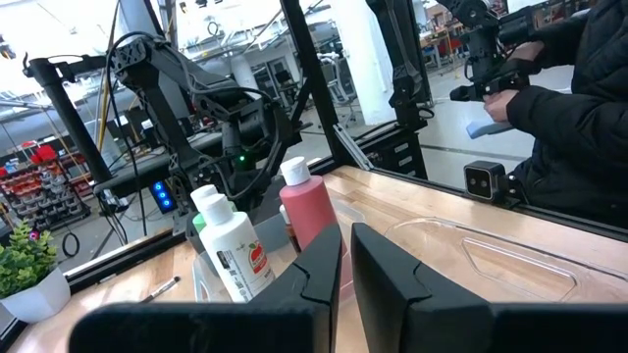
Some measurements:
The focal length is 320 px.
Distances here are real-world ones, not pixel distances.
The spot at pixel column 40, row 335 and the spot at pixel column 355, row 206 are 0.592 meters apart.
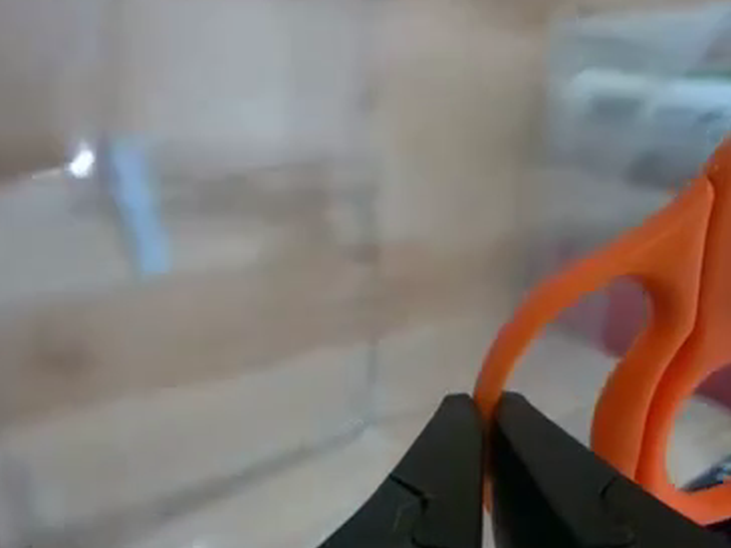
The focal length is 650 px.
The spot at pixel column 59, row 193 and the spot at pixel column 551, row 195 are 0.234 meters apart.
